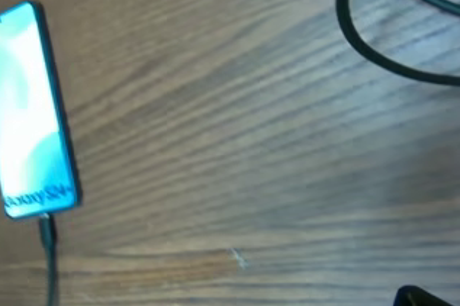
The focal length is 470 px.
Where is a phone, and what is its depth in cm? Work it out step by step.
Pixel: (29, 138)
Edges: (4, 13), (44, 212)
Size in pixels = √((44 − 4)² + (212 − 13)²) = 203 px
Physical size ≈ 15.6 cm
Distance from the camera = focal length × physical size ÷ size in pixels = 470 × 15.6 ÷ 203 = 36.1 cm
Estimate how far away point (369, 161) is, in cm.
25.2
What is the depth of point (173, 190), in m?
0.311
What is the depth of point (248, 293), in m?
0.289
